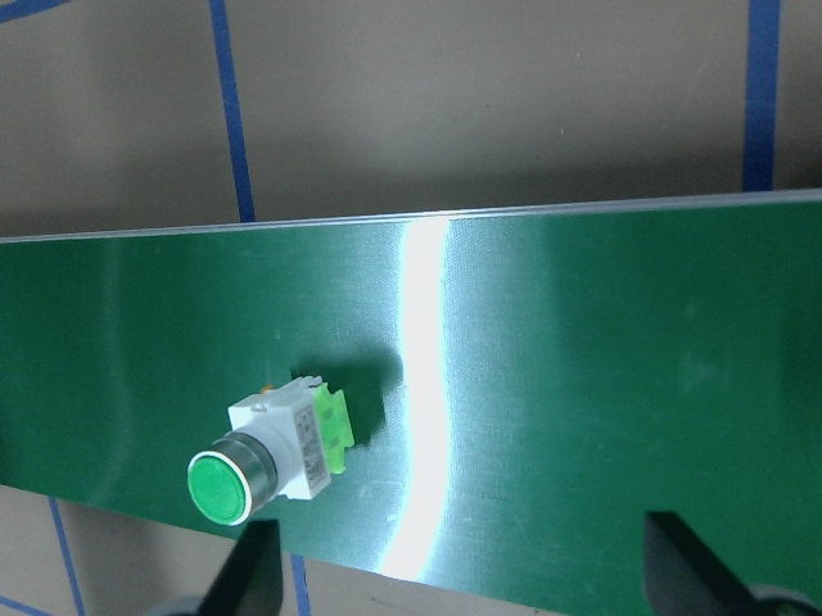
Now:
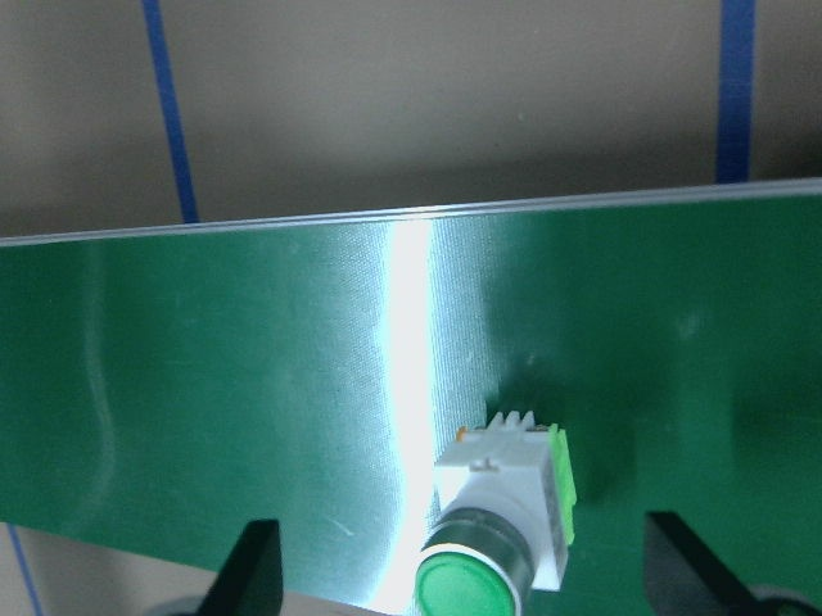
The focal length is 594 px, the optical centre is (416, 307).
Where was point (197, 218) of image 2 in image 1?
[253, 220]
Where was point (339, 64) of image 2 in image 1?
[394, 82]
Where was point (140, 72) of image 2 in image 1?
[207, 85]
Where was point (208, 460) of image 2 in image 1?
hidden
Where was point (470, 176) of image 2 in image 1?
[513, 185]
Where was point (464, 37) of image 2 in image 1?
[511, 60]
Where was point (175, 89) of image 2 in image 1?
[239, 101]
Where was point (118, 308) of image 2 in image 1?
[188, 298]
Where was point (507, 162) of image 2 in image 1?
[548, 173]
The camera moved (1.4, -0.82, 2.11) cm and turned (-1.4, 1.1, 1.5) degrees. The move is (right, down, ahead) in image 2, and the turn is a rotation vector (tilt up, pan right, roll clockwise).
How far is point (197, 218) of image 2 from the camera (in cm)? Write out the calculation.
Match in image 1: (253, 220)
Lens distortion: small
With the camera's turn undone = (253, 220) rotated by (1.4, -1.1, -1.5) degrees = (238, 209)
Parallax in x = 238 - 197 = 41 px
Pixels from centre = 238 - 416 = -178 px
Depth = (focal length · move right - pixels from centre · move ahead) / parallax = (594 · 1.4 - (-178) · 2.11) / 41 = (831.6 - (-375.58)) / 41 = 1207.18 / 41 = 29.4 cm
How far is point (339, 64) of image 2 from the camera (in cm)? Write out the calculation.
Match in image 1: (394, 82)
Lens distortion: small
With the camera's turn undone = (394, 82) rotated by (1.4, -1.1, -1.5) degrees = (376, 66)
Parallax in x = 376 - 339 = 37 px
Pixels from centre = 376 - 416 = -40 px
Depth = (focal length · move right - pixels from centre · move ahead) / parallax = (594 · 1.4 - (-40) · 2.11) / 37 = (831.6 - (-84.4)) / 37 = 916 / 37 = 24.8 cm
